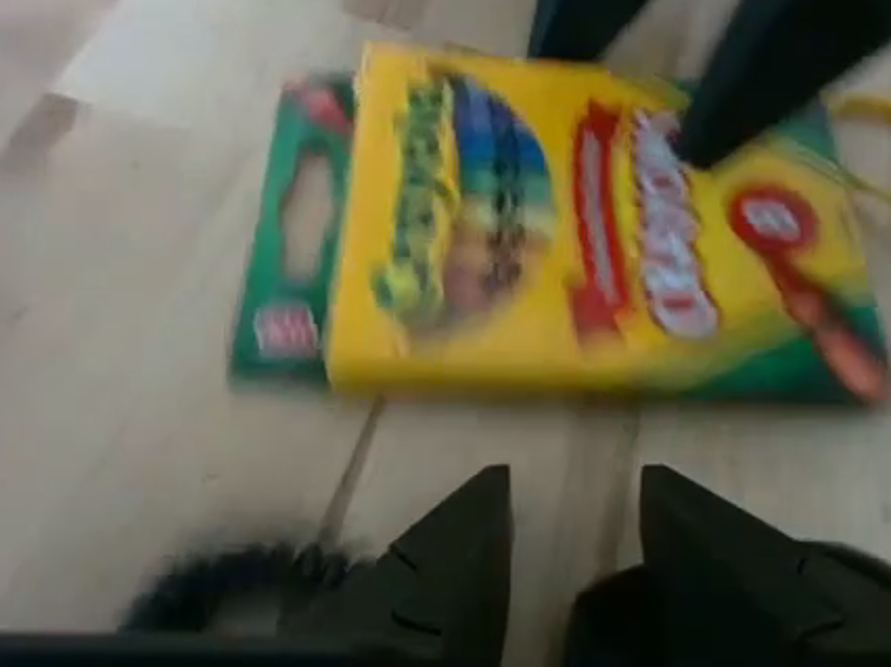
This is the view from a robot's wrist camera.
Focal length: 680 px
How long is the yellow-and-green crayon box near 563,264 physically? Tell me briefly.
around 3.6 in

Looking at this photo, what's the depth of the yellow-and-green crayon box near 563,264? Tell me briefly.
Around 4.4 in.

